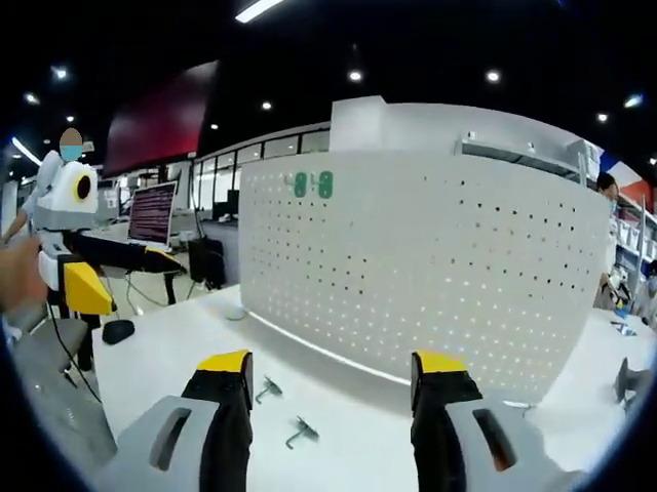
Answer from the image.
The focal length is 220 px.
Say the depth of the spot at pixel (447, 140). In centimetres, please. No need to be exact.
213cm
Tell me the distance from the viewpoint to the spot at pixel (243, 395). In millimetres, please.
68mm
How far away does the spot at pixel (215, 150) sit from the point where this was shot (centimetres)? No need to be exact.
466cm
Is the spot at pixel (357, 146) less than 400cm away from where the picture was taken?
Yes
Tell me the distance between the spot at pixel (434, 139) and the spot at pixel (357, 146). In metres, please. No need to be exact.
0.99m
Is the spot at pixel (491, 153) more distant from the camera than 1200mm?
Yes
